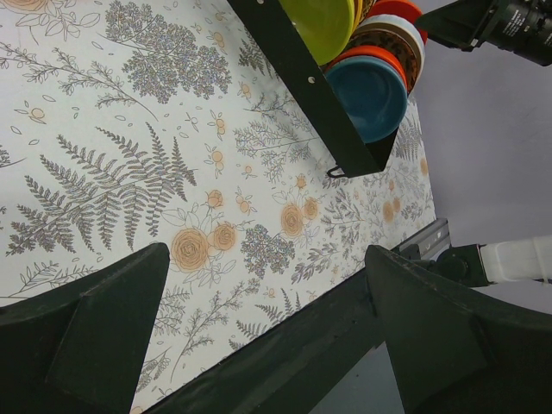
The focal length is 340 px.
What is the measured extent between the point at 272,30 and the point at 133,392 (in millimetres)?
342

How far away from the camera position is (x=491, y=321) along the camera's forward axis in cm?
6.7

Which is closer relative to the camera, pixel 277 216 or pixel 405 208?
pixel 277 216

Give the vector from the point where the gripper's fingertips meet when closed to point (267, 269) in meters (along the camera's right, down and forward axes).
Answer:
(0.000, 0.049, 0.232)

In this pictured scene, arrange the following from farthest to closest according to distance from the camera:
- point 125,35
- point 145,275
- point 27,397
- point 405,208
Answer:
point 405,208, point 125,35, point 145,275, point 27,397

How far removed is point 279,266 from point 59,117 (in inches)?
10.28

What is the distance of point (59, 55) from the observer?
250 millimetres

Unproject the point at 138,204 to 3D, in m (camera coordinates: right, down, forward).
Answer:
(-0.110, -0.005, 0.283)

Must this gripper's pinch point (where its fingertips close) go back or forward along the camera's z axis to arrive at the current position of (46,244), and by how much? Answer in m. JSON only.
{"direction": "forward", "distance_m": 0.085}

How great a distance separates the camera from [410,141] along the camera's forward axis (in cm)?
70.6

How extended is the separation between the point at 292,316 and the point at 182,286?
0.159m

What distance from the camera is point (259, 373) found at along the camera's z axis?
14.18 inches

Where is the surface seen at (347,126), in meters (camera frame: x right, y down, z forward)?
(0.091, -0.098, 0.396)

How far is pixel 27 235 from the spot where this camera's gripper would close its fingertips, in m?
0.180

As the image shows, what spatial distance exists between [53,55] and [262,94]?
21.7cm

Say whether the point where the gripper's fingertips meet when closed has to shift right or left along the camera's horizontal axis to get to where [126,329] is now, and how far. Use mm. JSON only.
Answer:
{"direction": "left", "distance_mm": 44}

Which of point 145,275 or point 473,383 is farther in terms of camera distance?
point 145,275

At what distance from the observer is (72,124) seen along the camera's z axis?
0.828 ft

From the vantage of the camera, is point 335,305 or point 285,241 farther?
point 335,305

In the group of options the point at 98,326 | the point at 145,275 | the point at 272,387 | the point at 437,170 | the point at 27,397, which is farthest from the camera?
the point at 437,170

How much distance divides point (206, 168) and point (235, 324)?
0.526 ft

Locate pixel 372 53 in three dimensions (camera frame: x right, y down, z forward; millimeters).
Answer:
(122, -186, 398)

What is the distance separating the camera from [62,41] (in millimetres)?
253

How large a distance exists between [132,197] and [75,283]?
0.195m

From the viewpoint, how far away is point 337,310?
47.0 cm

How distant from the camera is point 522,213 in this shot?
0.697m

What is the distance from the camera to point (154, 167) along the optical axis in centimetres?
29.6
